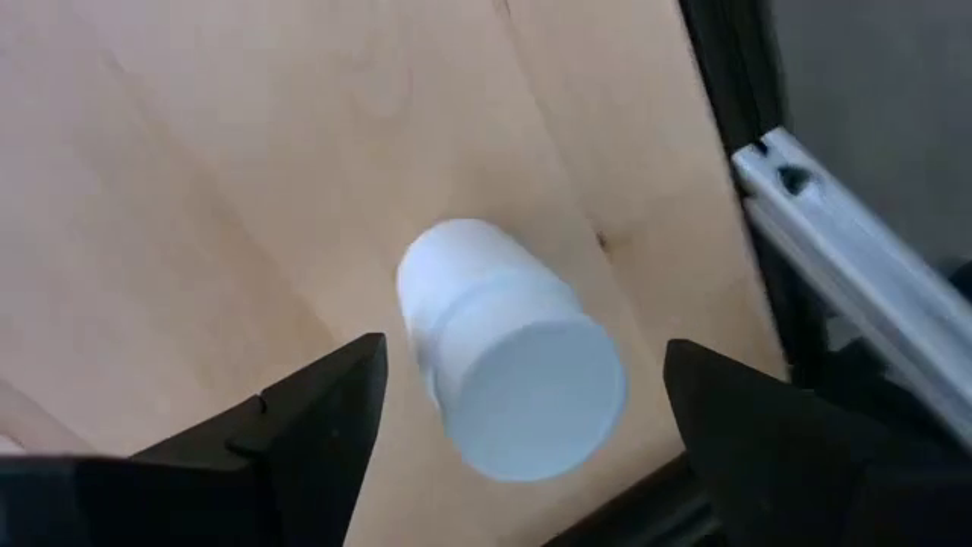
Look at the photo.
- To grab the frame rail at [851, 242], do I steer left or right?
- right
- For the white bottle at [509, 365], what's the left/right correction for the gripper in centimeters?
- 0.6 cm left
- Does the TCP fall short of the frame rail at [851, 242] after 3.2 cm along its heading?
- yes
